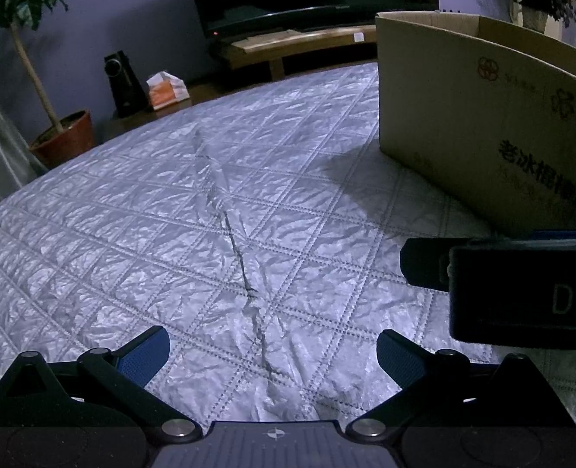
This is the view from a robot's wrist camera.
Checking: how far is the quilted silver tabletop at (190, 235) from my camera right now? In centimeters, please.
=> 29.6
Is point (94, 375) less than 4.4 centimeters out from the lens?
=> no
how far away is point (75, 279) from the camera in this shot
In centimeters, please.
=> 28.0
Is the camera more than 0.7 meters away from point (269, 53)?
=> yes
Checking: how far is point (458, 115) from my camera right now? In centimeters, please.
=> 22.5
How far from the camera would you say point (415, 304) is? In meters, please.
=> 0.211
